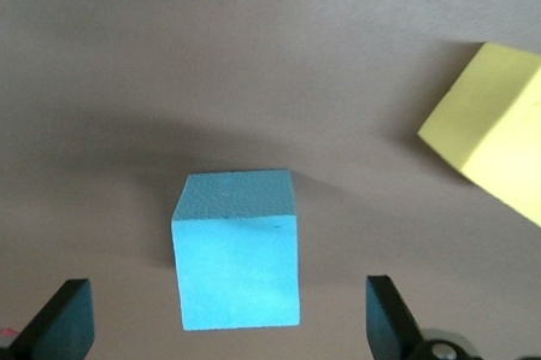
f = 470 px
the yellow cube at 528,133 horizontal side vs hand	right
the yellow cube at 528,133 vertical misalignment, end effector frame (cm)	up: 4.6
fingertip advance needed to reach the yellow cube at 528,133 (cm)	4.5
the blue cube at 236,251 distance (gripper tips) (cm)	5.4
